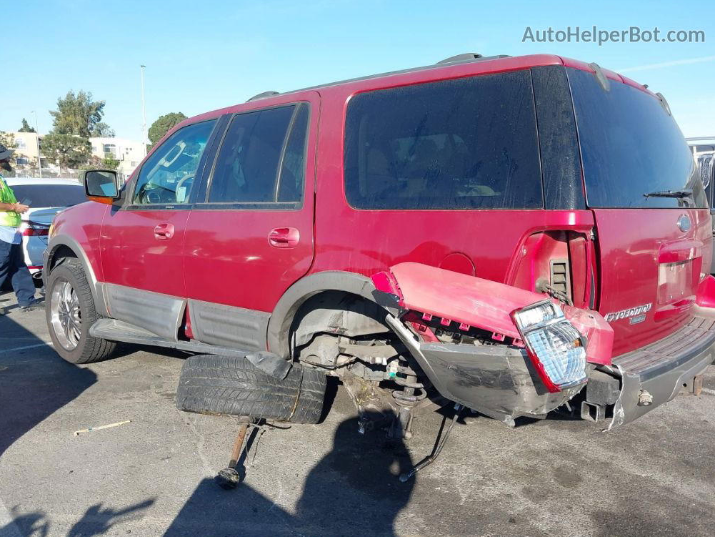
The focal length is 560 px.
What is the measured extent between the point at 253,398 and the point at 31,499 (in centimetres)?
120

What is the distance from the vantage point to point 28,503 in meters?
2.86

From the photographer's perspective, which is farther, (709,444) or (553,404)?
(709,444)

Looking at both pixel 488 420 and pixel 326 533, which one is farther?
pixel 488 420

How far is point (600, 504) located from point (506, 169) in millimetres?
1785

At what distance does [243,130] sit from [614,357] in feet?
8.61

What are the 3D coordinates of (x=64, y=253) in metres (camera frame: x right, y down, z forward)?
(-2.68, -0.14, 5.20)

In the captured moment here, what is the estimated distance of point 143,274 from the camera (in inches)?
165

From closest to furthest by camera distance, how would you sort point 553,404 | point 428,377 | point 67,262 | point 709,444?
point 553,404 → point 428,377 → point 709,444 → point 67,262

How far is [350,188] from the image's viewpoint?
10.0ft

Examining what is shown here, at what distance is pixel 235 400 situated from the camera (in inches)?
130

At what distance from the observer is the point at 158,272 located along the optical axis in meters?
4.06

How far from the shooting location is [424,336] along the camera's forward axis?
104 inches

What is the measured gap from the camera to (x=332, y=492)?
2999 millimetres

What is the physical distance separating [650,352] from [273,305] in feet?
6.73

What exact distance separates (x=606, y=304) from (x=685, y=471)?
1441 millimetres

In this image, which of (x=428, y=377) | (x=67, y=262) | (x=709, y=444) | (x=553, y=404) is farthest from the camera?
(x=67, y=262)

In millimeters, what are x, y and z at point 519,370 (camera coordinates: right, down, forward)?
(662, 414, 2290)

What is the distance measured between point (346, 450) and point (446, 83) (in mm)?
2210

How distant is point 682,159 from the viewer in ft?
10.9

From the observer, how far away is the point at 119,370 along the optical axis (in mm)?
4978

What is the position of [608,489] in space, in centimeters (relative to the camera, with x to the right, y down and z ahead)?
(135, 119, 301)
